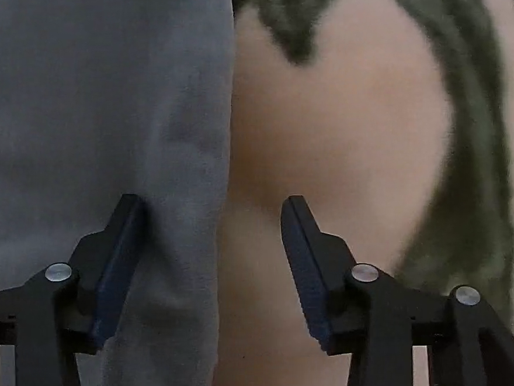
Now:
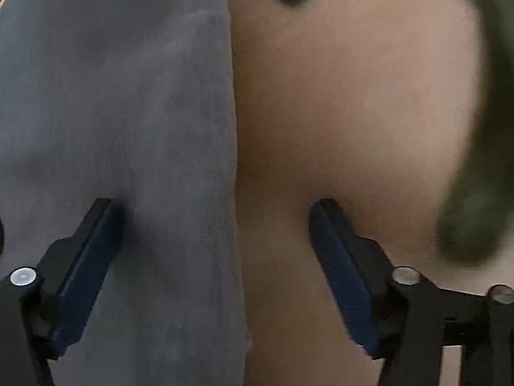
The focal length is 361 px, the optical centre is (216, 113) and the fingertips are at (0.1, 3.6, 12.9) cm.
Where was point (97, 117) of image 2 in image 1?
[90, 120]
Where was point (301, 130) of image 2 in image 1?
[284, 177]
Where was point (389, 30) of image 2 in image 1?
[377, 110]
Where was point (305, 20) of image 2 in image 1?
[306, 82]
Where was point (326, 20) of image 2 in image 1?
[325, 87]
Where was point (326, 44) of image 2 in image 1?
[321, 108]
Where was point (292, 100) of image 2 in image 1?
[283, 150]
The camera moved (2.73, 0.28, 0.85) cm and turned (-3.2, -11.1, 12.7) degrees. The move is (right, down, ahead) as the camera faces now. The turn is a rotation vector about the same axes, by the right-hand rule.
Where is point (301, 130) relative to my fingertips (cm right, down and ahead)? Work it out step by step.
Same point in image 1: (284, 177)
Lens distortion: small
With the camera's turn undone = (284, 177) rotated by (3.2, 11.1, -12.7) degrees = (370, 134)
Disparity in x = 370 - 301 = 69 px
Pixels from centre = 370 - 216 = 154 px
Depth = (focal length * move right - pixels from centre * move ahead) / disparity = (361 * 2.73 - 154 * 0.85) / 69 = (985.53 - 130.9) / 69 = 854.63 / 69 = 12.4 cm
Right of the camera = (x - centre x) * depth / focal length = (301 - 216) * 12.4 / 361 = 2.9 cm
Down from the camera = (y - centre y) * depth / focal length = (130 - 113) * 12.4 / 361 = 0.6 cm
From the fingertips = (right, down, depth) - fingertips = (2.9, 0.6, 12.4) - (0.1, 3.6, 12.9) = (2.8, -3.0, -0.5) cm
Between the fingers? no
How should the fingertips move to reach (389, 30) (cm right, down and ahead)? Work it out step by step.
Same point in image 1: (377, 110)
Lens distortion: significant, but it mostly cancels in the depth
With the camera's turn undone = (377, 110) rotated by (3.2, 11.1, -12.7) degrees = (463, 40)
Disparity in x = 463 - 389 = 74 px
Pixels from centre = 463 - 216 = 247 px
Depth = (focal length * move right - pixels from centre * move ahead) / disparity = (361 * 2.73 - 247 * 0.85) / 74 = (985.53 - 209.95) / 74 = 775.58 / 74 = 10.5 cm
Right of the camera ≈ 5.6 cm
Down from the camera ≈ -2.7 cm
From the fingertips = (right, down, depth) - fingertips = (5.6, -2.7, 10.5) - (0.1, 3.6, 12.9) = (5.5, -6.3, -2.4) cm
Between the fingers? no
